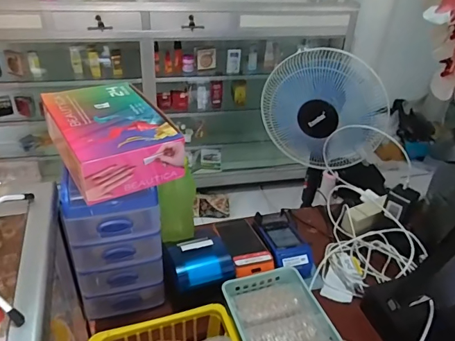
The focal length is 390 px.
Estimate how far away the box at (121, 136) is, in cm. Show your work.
Edges: (61, 159), (177, 127)
True size: about 17.4 cm
Size in the image = sqrt((177 - 61)^2 + (159 - 127)^2) = 120 px
Depth = focal length * true size / size in the image = 390 * 17.4 / 120 = 56.5 cm
